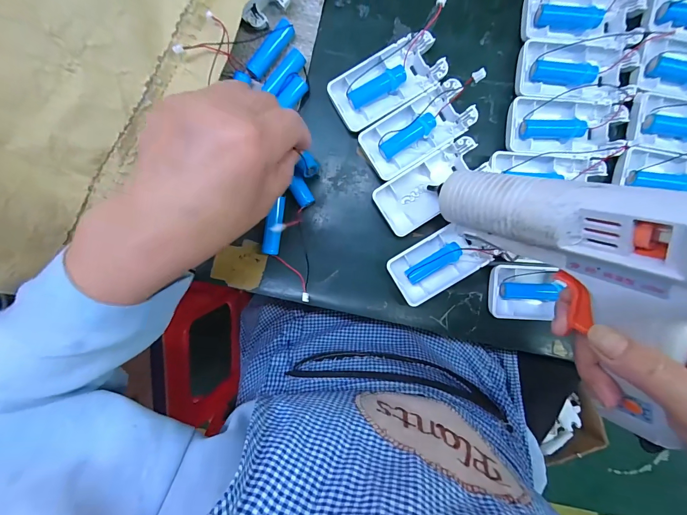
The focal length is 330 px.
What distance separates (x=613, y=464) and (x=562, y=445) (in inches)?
18.52

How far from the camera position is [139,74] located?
9.07 inches

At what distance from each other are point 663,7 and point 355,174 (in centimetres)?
27.7

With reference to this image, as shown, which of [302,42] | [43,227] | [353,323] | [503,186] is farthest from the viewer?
[353,323]

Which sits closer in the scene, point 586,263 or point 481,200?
point 586,263

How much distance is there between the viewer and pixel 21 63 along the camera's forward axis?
0.640 ft

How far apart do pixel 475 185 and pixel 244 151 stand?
14.6 centimetres

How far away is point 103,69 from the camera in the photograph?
8.59 inches

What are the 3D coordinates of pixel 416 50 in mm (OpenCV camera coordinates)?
(59, -167, 264)

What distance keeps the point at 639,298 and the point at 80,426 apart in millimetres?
306

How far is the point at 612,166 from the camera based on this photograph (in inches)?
10.87

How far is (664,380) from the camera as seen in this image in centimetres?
15.8

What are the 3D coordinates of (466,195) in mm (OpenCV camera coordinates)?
(82, -41, 218)

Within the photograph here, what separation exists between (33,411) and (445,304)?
0.942 ft

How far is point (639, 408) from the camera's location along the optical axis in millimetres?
197

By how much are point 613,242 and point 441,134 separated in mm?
156

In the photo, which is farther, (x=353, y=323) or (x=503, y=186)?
(x=353, y=323)

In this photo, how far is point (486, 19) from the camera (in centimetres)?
27.2

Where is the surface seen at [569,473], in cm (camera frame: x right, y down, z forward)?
(75.6, 72.3, 109.6)

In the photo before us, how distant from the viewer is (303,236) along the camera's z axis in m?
0.28

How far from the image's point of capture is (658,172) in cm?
28.9

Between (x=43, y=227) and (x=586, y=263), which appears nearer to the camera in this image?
(x=586, y=263)

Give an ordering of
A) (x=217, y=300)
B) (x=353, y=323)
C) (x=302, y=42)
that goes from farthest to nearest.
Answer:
1. (x=217, y=300)
2. (x=353, y=323)
3. (x=302, y=42)
